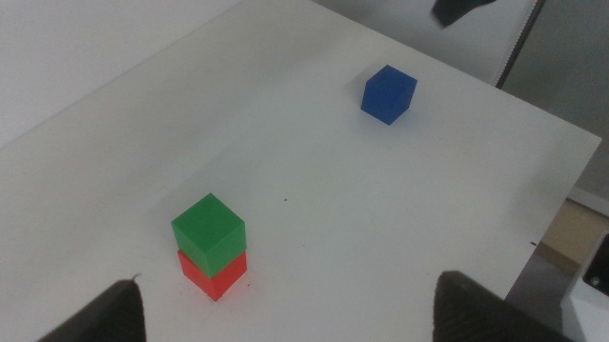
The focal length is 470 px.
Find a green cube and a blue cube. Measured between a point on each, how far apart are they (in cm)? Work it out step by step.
Green cube: pixel (207, 226), depth ≈ 44.6 cm
Blue cube: pixel (390, 85), depth ≈ 63.0 cm
Gap across the image ≈ 27.6 cm
Depth gap = 63.0 − 44.6 = 18.4 cm
Straight-line distance = √(gap across the image² + depth gap²) = √(27.6² + 18.4²) = 33.2 cm
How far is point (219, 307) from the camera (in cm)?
50.7
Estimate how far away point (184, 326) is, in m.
0.495
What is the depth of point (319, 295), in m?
0.513
